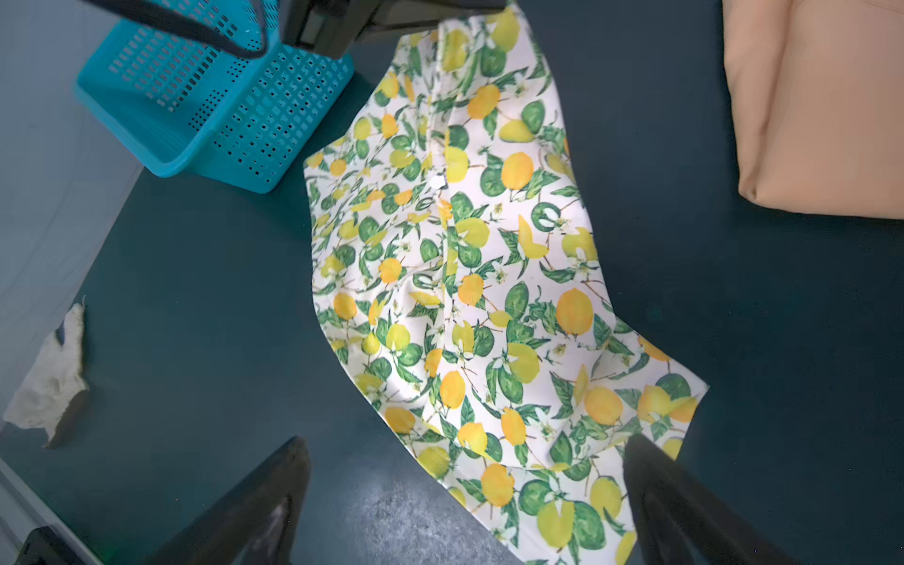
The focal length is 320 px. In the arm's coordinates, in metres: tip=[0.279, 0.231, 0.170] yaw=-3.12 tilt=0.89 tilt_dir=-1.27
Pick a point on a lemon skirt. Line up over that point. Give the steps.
Lemon skirt: at (481, 342)
Going straight down, the gripper lands at: (515, 430)
Offset right in the picture ≈ -0.017 m
Offset up in the picture ≈ 0.048 m
Picture right, in the arm's axes = (cos(yaw), sin(yaw)) = (cos(-3.12), sin(-3.12)) = (-1.000, -0.022)
Picture up, in the arm's axes = (-sin(yaw), cos(yaw)) = (0.022, -1.000)
Move = offset right × picture right + offset up × picture up = -0.017 × (-1.000, -0.022) + 0.048 × (0.022, -1.000) = (0.018, -0.048) m
New position = tip + move = (0.279, 0.231) + (0.018, -0.048) = (0.297, 0.183) m
Length of the move = √(0.018² + (-0.048)²) = 0.051 m
Lined up to begin with (within 0.02 m)? 0.051 ≥ 0.02, so no
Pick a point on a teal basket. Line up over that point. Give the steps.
Teal basket: at (221, 116)
Going straight down, the gripper lands at: (515, 430)
Offset right in the picture ≈ -0.253 m
Offset up in the picture ≈ 0.252 m
Picture right, in the arm's axes = (cos(yaw), sin(yaw)) = (cos(-3.12), sin(-3.12)) = (-1.000, -0.022)
Picture up, in the arm's axes = (-sin(yaw), cos(yaw)) = (0.022, -1.000)
Move = offset right × picture right + offset up × picture up = -0.253 × (-1.000, -0.022) + 0.252 × (0.022, -1.000) = (0.259, -0.246) m
New position = tip + move = (0.279, 0.231) + (0.259, -0.246) = (0.538, -0.015) m
Length of the move = √(0.259² + (-0.246)²) = 0.357 m
Lined up to begin with (within 0.02 m)? 0.357 ≥ 0.02, so no
